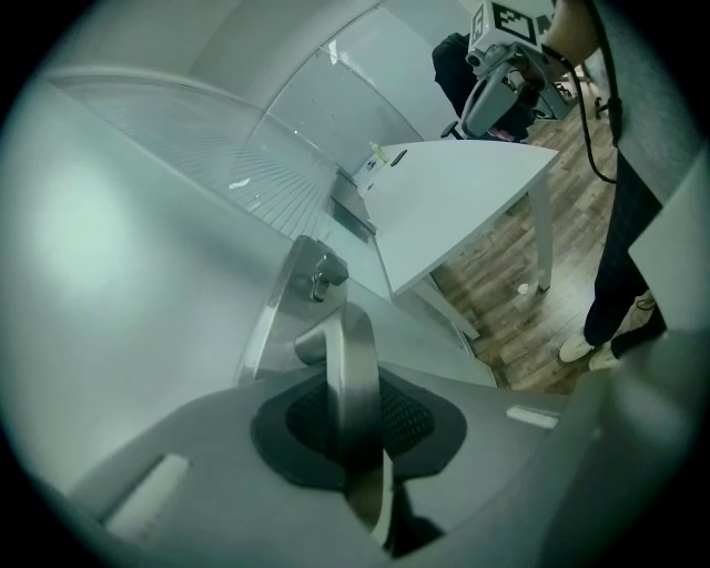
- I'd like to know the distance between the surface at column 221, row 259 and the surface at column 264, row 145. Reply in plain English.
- distance from the surface at column 221, row 259 to the surface at column 264, row 145 is roughly 70.8cm
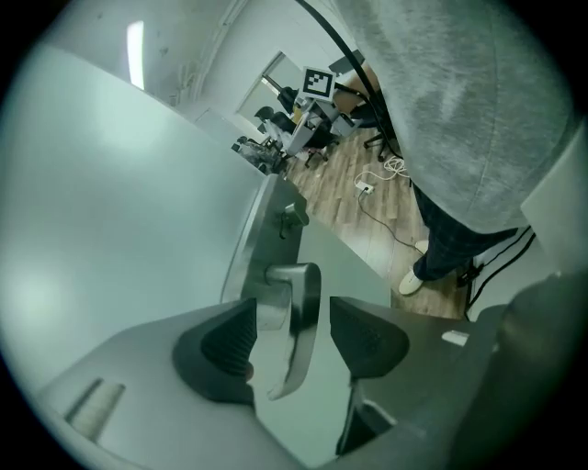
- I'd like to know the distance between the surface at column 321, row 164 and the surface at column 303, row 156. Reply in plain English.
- distance from the surface at column 321, row 164 to the surface at column 303, row 156 is roughly 28.8cm
